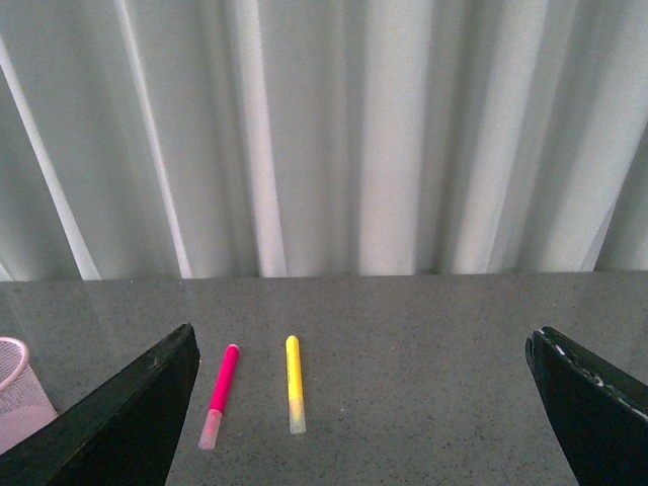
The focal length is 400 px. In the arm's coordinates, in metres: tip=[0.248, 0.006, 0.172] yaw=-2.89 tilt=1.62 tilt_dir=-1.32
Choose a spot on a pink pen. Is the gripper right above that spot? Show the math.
Pink pen: pixel (220, 393)
Where the gripper would land: below the picture
Gap right in the picture ≈ -0.129 m
Gap up in the picture ≈ 0.238 m
Picture right, in the arm's axes = (cos(yaw), sin(yaw)) = (cos(-2.89), sin(-2.89)) = (-0.969, -0.249)
Picture up, in the arm's axes = (-sin(yaw), cos(yaw)) = (0.249, -0.969)
Move = gap right · picture right + gap up · picture up = -0.129 · (-0.969, -0.249) + 0.238 · (0.249, -0.969) = (0.184, -0.199) m
Goal = tip + move = (0.248, 0.006) + (0.184, -0.199) = (0.432, -0.193) m
Length of the move = √(0.184² + (-0.199)²) = 0.271 m
Lined up (within 0.02 m)? 0.271 ≥ 0.02, so no
